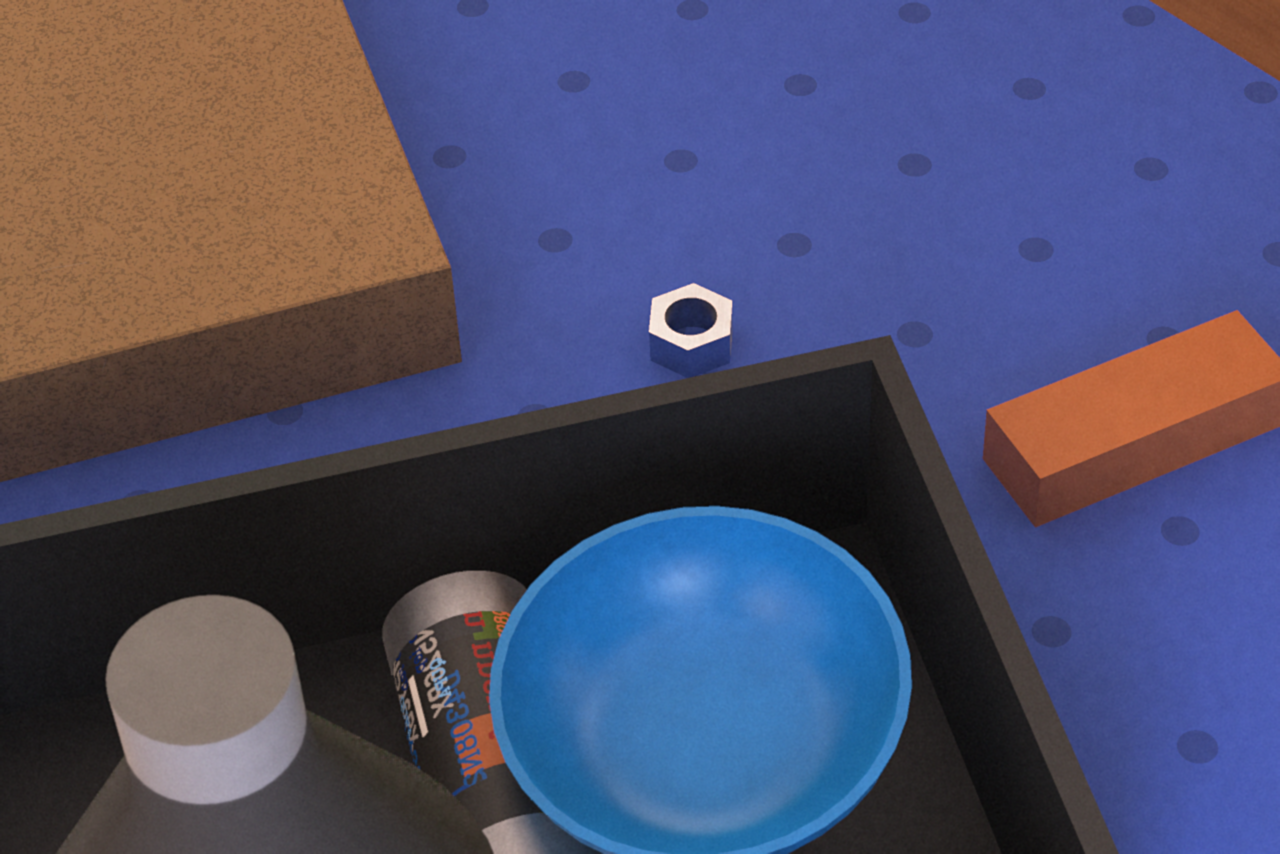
> Farther one, the point at (716, 791) or the nut seen at (691, 313)?
The nut seen at (691, 313)
> Could you tell me how far apart the block seen at (1134, 418) and the point at (2, 181) really are?
36.7 cm
> Looking at this photo, what's the depth of the point at (704, 826)?
76.6 cm
> For this image, determine the depth of the point at (879, 632).
77.2 cm
> Verify: the point at (118, 684) has smaller depth from the camera than the block seen at (1134, 418). True or false?
True
> what depth is the bowl seen at (700, 685) at
79.2 cm
